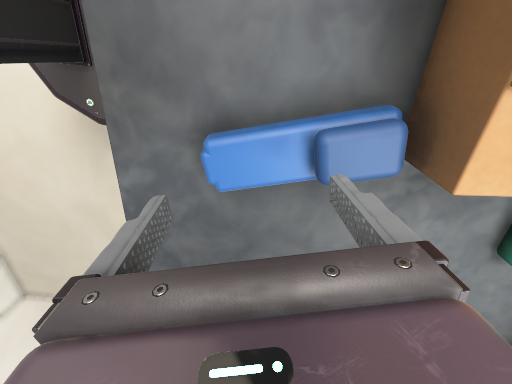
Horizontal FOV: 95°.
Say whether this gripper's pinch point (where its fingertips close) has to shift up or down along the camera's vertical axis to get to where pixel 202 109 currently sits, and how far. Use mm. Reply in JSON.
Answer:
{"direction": "up", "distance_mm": 80}

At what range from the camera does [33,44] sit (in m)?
0.484

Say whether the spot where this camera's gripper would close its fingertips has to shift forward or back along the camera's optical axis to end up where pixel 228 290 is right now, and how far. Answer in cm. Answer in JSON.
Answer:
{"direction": "back", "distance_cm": 9.7}

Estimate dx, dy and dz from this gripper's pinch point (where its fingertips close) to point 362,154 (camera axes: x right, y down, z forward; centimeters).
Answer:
(8.6, -3.3, 1.7)

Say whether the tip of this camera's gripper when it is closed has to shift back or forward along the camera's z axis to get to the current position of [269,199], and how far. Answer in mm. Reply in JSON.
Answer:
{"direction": "forward", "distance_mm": 98}

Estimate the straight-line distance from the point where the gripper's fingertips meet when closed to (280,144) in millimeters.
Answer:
64

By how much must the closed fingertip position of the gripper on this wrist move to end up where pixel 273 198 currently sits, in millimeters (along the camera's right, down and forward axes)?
(24, 3, 97)

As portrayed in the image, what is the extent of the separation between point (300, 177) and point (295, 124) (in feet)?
0.157

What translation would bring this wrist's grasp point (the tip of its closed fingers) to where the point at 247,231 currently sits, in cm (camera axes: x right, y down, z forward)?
(-0.6, 4.4, 12.2)

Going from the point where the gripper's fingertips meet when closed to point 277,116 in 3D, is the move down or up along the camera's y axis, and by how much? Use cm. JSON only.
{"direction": "up", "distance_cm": 7.4}

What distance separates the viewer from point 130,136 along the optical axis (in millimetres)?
231

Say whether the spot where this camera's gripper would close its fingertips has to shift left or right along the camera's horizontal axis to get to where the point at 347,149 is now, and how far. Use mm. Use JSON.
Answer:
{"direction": "right", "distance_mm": 74}

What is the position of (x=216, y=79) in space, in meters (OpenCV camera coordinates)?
(-0.034, -0.097, 0.204)

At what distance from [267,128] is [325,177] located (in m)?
0.064

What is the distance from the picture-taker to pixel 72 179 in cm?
112.1

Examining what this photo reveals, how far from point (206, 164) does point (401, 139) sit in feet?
0.518

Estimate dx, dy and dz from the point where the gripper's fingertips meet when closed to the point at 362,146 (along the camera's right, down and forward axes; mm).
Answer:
(85, -38, 14)

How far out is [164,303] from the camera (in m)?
0.065

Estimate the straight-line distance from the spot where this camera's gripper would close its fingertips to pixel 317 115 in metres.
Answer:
0.109

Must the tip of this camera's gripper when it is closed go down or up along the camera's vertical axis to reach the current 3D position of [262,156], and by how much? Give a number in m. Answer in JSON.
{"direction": "up", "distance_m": 0.035}
